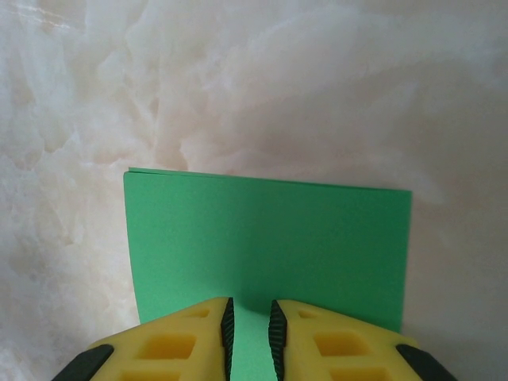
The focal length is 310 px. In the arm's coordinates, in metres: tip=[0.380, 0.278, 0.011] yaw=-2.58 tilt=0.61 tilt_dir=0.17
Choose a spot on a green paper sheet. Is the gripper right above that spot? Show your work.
Green paper sheet: at (256, 241)
Where the gripper would land: (260, 307)
Error right in the picture ≈ -0.001 m
Error up in the picture ≈ 0.021 m
Picture right, in the arm's axes = (cos(yaw), sin(yaw)) = (cos(-2.58), sin(-2.58)) = (-0.846, -0.533)
Picture up, in the arm's axes = (-sin(yaw), cos(yaw)) = (0.533, -0.846)
Move = error right × picture right + error up × picture up = -0.001 × (-0.846, -0.533) + 0.021 × (0.533, -0.846) = (0.012, -0.017) m
New position = tip + move = (0.380, 0.278) + (0.012, -0.017) = (0.392, 0.261) m
Distance to move = √(0.012² + (-0.017)²) = 0.021 m
Lined up (within 0.02 m)? 0.021 ≥ 0.02, so no
